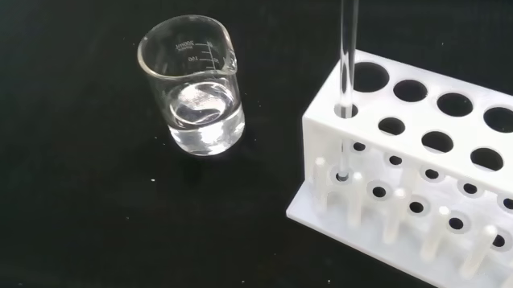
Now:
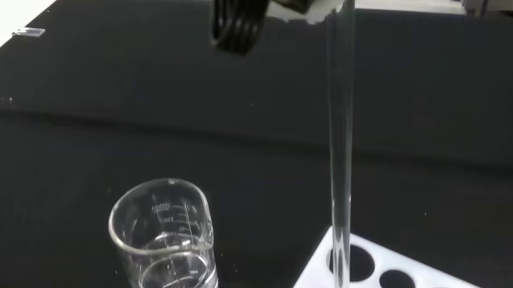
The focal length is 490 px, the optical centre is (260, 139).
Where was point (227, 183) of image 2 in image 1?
[245, 30]
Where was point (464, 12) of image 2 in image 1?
out of view
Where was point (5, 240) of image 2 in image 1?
[43, 93]
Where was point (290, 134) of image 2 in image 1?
out of view
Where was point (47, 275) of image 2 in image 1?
[88, 120]
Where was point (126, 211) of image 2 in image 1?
[152, 47]
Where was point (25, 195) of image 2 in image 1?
[54, 53]
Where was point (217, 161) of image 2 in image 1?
[233, 10]
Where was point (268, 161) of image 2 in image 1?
[284, 6]
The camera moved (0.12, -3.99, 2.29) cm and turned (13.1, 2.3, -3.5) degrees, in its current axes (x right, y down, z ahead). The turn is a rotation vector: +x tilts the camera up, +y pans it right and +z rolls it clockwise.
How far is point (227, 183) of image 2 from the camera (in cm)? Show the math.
In image 1: (245, 30)
Lens distortion: small
Without the rotation = (245, 30) rotated by (-13.1, -2.3, 3.5) degrees = (229, 142)
Parallax in y = 142 − 183 = -41 px
Pixels from centre = 142 − 139 = 3 px
Depth = (focal length × move down − pixels from centre × move ahead) / parallax = (490 × (-3.99) − 3 × 2.29) / (-41) = (-1955.1 − 6.87) / (-41) = -1961.97 / (-41) = 47.9 cm
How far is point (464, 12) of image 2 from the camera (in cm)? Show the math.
In image 1: out of view, so can't triangulate
Depth by eye ≈ 224.4 cm
